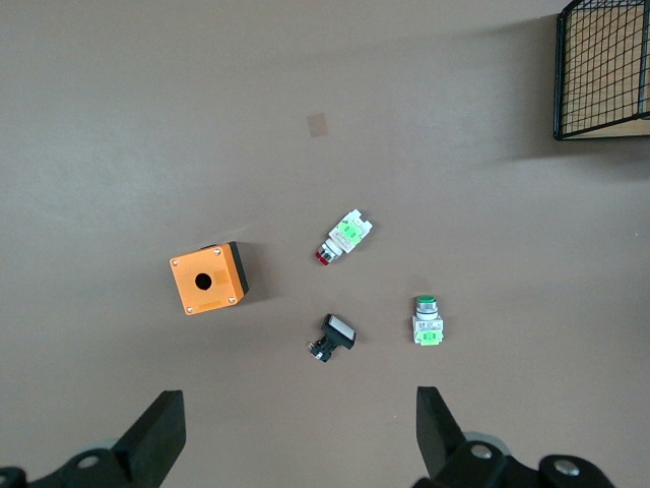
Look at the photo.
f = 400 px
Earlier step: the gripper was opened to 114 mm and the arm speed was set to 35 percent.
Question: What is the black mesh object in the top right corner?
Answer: It looks like part of a black wire basket.

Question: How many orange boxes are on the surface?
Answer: There is one orange box.

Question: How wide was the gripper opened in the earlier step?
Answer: The gripper was opened to 114 mm.

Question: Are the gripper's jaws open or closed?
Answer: Open

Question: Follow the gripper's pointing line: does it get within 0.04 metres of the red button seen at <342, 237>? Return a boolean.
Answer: false

